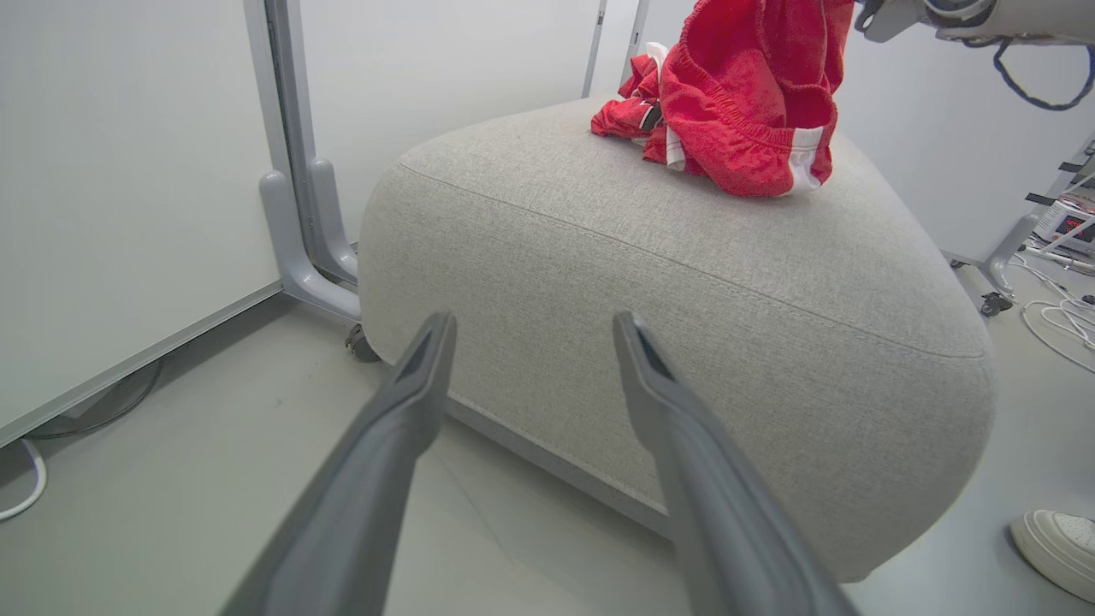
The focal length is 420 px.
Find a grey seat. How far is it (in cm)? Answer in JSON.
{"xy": [683, 283], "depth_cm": 29.3}
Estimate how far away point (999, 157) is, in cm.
107.0
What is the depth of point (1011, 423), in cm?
72.1
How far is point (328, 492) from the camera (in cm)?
6.1
